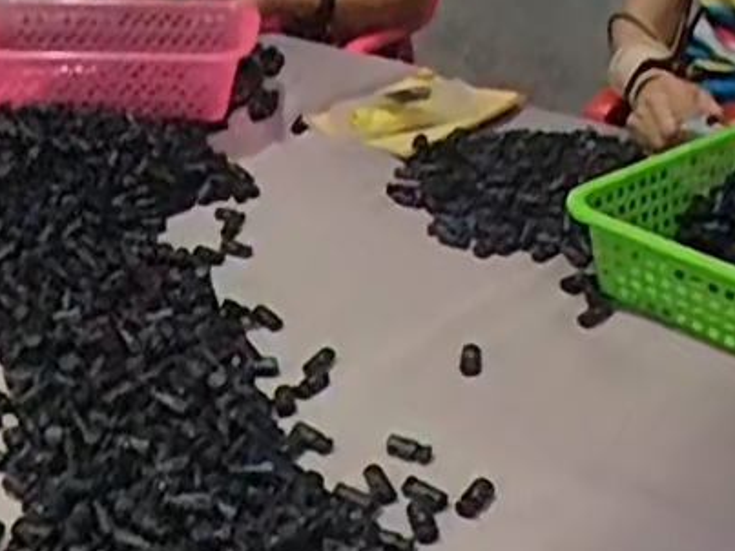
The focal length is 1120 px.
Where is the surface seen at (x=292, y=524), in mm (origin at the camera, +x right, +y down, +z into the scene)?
(-39, 128, 575)

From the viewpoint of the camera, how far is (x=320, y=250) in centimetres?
90.1

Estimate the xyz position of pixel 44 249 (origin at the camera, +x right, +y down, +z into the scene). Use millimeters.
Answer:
(-249, -20, 862)

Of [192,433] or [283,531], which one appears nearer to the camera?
[283,531]

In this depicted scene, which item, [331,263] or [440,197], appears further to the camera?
[440,197]

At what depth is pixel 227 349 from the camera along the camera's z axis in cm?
76.8

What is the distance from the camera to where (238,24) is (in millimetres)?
1205

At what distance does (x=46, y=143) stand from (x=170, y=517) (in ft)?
1.626

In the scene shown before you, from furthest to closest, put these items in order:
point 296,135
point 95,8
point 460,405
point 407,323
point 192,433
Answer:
point 95,8
point 296,135
point 407,323
point 460,405
point 192,433

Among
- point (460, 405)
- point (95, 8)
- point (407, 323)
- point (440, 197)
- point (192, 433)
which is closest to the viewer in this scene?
point (192, 433)

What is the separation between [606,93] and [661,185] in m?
0.338

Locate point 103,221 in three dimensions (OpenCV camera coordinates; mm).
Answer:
(-216, -44, 913)

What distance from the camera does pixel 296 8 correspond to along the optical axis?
145.7 centimetres

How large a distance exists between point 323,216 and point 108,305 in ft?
0.754

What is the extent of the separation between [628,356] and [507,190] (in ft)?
0.767

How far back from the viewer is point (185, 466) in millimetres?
612

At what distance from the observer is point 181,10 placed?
1.234 meters

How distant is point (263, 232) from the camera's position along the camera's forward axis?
3.082 feet

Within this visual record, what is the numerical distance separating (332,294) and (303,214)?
0.152 metres

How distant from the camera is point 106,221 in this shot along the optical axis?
914 mm

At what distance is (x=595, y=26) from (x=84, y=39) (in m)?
1.116

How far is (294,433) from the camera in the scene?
2.238 feet

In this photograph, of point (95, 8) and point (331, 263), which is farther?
point (95, 8)
